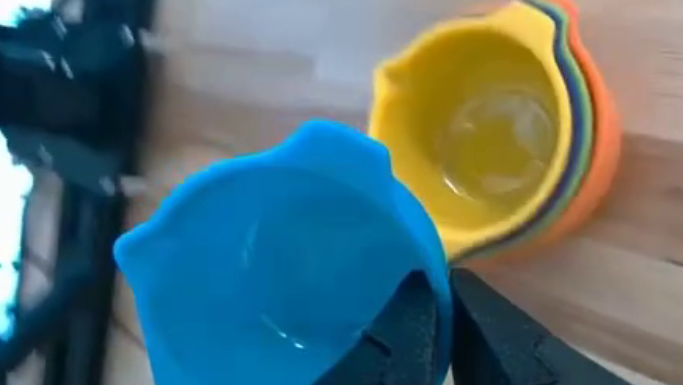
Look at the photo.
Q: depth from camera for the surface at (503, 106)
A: Roughly 18.3 cm.
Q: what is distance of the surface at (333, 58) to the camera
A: Estimated at 28.3 cm.
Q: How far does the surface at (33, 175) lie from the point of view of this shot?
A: About 52.3 cm from the camera.
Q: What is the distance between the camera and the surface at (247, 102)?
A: Its depth is about 32.9 cm.
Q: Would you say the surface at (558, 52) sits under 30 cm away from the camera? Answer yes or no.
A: yes
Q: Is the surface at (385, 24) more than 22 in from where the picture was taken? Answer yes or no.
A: no
